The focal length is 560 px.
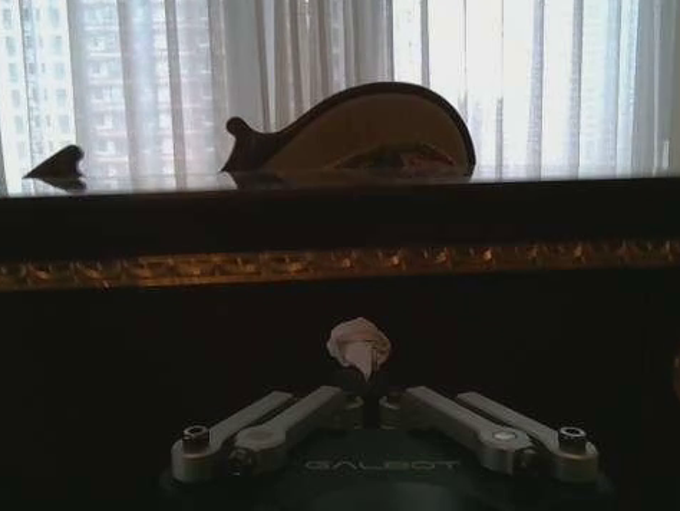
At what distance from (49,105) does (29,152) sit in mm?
220

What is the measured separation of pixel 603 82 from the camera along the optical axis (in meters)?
2.493

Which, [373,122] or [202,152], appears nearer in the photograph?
[373,122]

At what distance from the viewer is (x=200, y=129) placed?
2401 mm

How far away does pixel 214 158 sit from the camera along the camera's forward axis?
240.5 centimetres

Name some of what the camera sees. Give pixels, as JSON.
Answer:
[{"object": "white tissue", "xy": [357, 340]}]

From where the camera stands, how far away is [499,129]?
2.496 meters

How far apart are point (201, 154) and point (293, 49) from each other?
0.598 meters

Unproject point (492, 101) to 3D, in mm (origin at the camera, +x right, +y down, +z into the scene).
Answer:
(675, -684, 2477)

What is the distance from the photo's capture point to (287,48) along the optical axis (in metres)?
2.385

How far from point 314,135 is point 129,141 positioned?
985 millimetres

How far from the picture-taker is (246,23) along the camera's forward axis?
2355 mm

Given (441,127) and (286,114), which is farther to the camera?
(286,114)

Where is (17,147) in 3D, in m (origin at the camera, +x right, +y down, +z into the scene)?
(-1.368, -0.461, 2.352)

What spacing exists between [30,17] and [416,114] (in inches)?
65.83

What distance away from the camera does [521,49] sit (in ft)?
8.040

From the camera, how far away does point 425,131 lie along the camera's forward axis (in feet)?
5.991
